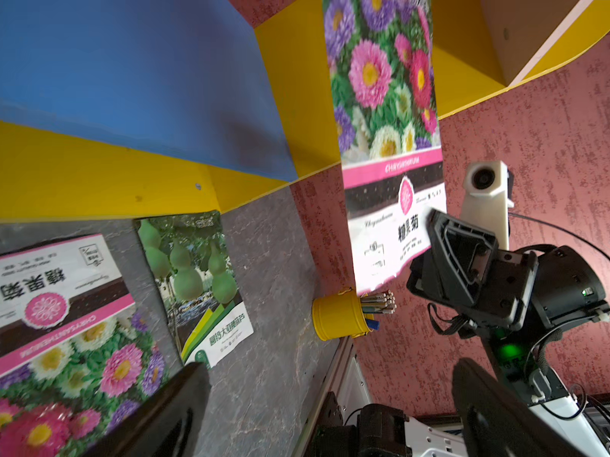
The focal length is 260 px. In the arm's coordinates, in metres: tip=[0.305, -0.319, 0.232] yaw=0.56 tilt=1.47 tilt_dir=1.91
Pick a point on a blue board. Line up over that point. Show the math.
Blue board: at (145, 75)
Spot straight below the gripper: (5, 440)
Gap right in the image ≈ -0.106 m, ignoring height (the point only appears right of the landing spot because of the viewpoint)
Gap up in the image ≈ 0.134 m
Image right, in the arm's axes = (cos(yaw), sin(yaw)) = (cos(0.56), sin(0.56)) = (0.847, 0.531)
Image up, in the arm's axes = (-sin(yaw), cos(yaw)) = (-0.531, 0.847)
Move = gap right × image right + gap up × image up = -0.106 × (0.847, 0.531) + 0.134 × (-0.531, 0.847) = (-0.161, 0.057) m
Goal = tip + move = (0.305, -0.319) + (-0.161, 0.057) = (0.144, -0.262) m
Length of the move = √((-0.161)² + 0.057²) = 0.171 m
Lined up before the move (within 0.02 m)? 0.171 ≥ 0.02, so no
